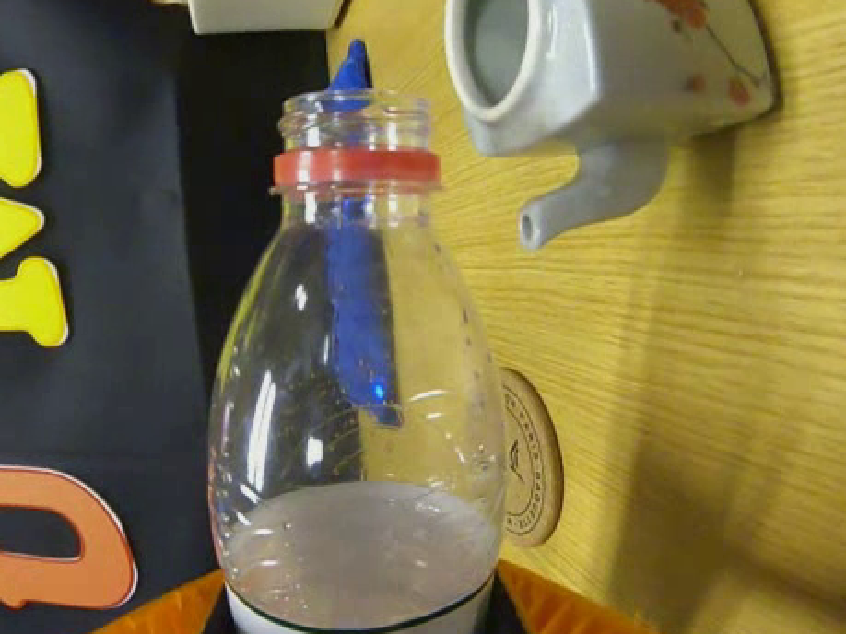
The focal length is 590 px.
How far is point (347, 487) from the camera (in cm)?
9.0
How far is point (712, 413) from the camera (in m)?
0.162
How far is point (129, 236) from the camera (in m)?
0.553
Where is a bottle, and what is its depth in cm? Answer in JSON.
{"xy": [356, 472], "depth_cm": 9.0}
